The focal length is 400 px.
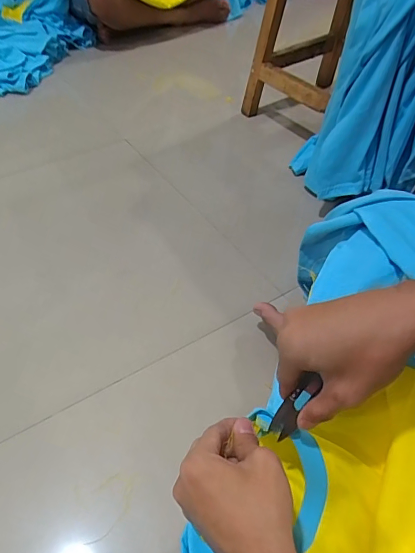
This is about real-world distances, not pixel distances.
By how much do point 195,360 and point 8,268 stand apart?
0.382 metres

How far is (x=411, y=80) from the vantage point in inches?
27.76

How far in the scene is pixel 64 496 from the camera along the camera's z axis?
0.464 meters

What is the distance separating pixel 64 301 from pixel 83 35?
115.9 centimetres

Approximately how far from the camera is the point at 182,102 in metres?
1.634

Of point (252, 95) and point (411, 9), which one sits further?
point (252, 95)

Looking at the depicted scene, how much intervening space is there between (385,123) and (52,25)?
1.178 m

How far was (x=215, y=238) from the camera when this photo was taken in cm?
83.4

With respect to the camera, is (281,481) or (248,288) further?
(248,288)

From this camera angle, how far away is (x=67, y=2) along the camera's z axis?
54.22 inches

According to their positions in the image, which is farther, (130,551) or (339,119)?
(339,119)

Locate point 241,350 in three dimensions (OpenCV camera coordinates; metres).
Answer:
(0.053, 0.120, 0.634)

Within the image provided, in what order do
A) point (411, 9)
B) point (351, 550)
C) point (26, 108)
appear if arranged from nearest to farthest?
point (351, 550)
point (411, 9)
point (26, 108)

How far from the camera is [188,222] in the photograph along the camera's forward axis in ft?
2.745

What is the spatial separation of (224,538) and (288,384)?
0.422 ft

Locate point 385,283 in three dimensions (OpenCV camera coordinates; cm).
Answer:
(19.0, 1.1, 44.9)

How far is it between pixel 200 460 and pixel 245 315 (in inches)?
15.39

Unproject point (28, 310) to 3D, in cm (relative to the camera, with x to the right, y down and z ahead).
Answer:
(-30.5, 6.0, 66.2)

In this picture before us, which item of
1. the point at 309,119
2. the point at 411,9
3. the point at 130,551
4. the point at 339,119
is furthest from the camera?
the point at 309,119

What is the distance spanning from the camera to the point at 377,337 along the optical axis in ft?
0.928

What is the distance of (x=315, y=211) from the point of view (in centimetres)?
88.2

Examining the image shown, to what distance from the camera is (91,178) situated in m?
0.900

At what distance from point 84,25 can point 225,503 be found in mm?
1567
